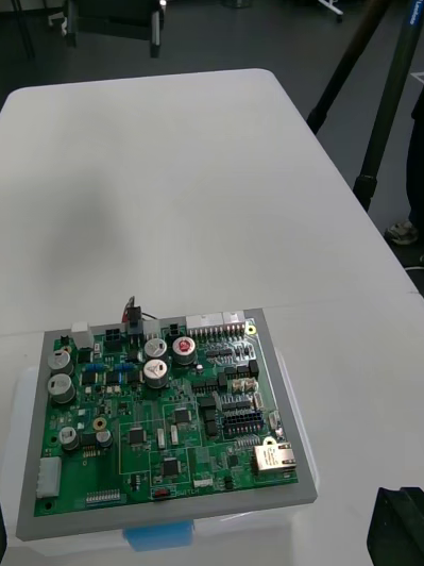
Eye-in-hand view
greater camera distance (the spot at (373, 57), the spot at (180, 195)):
the spot at (373, 57)
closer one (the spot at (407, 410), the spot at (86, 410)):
the spot at (86, 410)
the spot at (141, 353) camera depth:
338 mm
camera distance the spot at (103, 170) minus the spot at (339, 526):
439 mm
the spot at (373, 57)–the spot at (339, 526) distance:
3802 mm
